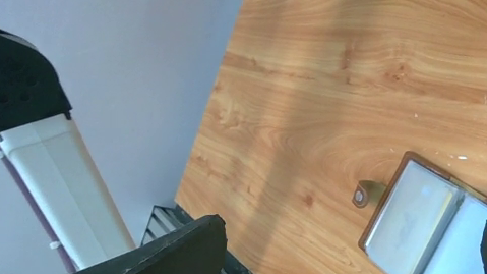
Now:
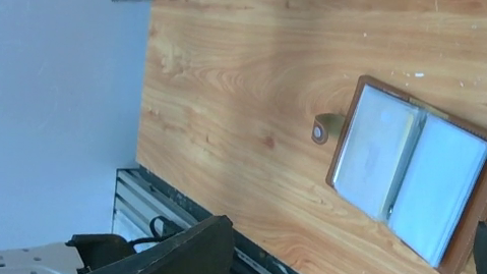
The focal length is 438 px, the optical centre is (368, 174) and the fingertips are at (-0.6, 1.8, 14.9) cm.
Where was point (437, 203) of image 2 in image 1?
out of view
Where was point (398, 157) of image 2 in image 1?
[432, 230]
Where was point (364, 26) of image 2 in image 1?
[416, 108]
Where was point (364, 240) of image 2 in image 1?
out of view
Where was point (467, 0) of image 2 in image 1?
out of view
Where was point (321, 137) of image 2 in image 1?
[362, 201]
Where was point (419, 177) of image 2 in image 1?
[451, 251]
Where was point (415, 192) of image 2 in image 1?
[444, 265]
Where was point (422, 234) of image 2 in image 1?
out of view
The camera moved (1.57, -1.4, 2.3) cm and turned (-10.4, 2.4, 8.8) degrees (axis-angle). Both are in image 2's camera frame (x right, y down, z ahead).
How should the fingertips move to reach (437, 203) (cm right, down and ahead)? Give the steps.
Match in image 1: out of view, so can't triangulate
Estimated depth: about 30.9 cm
Right of the camera = (x - centre x) * depth / focal length = (437 - 368) * 30.9 / 438 = 4.9 cm
Down from the camera = (y - centre y) * depth / focal length = (203 - 174) * 30.9 / 438 = 2.0 cm
From the fingertips = (right, down, depth) - fingertips = (4.9, 2.0, 30.9) - (-0.6, 1.8, 14.9) = (5.5, 0.2, 16.0) cm
Between the fingers? no
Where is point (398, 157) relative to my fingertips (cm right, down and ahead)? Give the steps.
Match in image 1: (432, 230)
Lens distortion: small
Corrected for the turn = (432, 230) rotated by (10.4, -2.4, -8.8) degrees = (415, 141)
Disparity in x = 415 - 398 = 17 px
Pixels from centre = 415 - 368 = 47 px
Depth = (focal length * move right - pixels from centre * move ahead) / disparity = (438 * 1.57 - 47 * 2.3) / 17 = (687.66 - 108.1) / 17 = 579.56 / 17 = 34.1 cm
Right of the camera = (x - centre x) * depth / focal length = (398 - 368) * 34.1 / 438 = 2.3 cm
Down from the camera = (y - centre y) * depth / focal length = (157 - 174) * 34.1 / 438 = -1.3 cm
From the fingertips = (right, down, depth) - fingertips = (2.3, -1.3, 34.1) - (-0.6, 1.8, 14.9) = (2.9, -3.1, 19.2) cm
Between the fingers? no
